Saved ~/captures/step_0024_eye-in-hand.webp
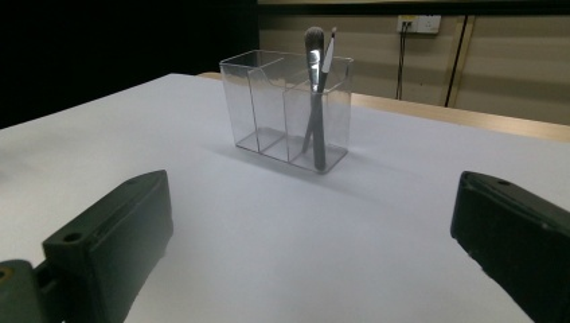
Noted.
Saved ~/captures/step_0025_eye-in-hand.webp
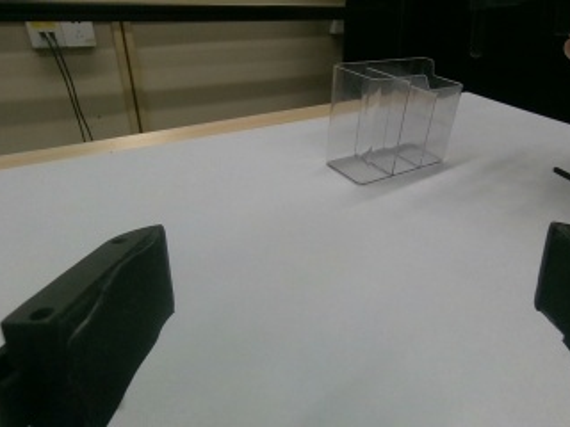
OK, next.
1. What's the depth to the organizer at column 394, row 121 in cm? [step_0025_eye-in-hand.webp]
Roughly 34.5 centimeters.
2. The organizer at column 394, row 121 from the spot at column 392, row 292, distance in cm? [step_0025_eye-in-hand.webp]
My estimate is 17.1 centimeters.
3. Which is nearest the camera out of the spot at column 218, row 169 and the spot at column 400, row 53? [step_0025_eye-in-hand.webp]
I'd say the spot at column 218, row 169.
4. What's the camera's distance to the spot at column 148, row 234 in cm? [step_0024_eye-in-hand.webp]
Around 7.6 centimeters.
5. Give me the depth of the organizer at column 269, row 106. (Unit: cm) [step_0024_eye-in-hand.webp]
Roughly 28.8 centimeters from the viewpoint.
